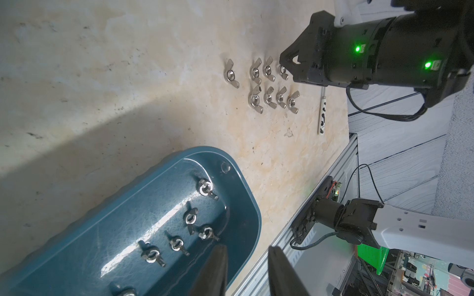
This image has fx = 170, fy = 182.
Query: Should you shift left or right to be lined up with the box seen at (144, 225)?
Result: Left for the box seen at (144, 225).
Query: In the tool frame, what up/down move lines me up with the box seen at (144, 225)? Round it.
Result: Move the gripper 0.06 m down.
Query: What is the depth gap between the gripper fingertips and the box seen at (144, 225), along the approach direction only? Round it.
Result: Approximately 0.07 m.
